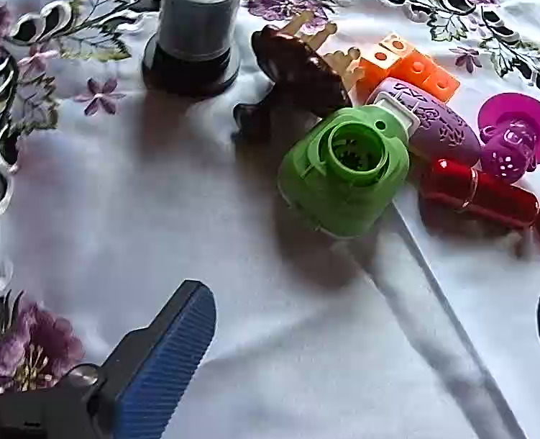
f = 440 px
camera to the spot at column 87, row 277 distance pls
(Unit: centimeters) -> 18.4
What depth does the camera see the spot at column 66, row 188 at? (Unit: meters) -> 0.199
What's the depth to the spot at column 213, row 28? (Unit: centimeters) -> 20.9
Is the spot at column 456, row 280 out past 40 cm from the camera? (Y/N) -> N
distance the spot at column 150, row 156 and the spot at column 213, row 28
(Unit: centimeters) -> 7.1
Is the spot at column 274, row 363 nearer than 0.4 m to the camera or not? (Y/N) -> Y
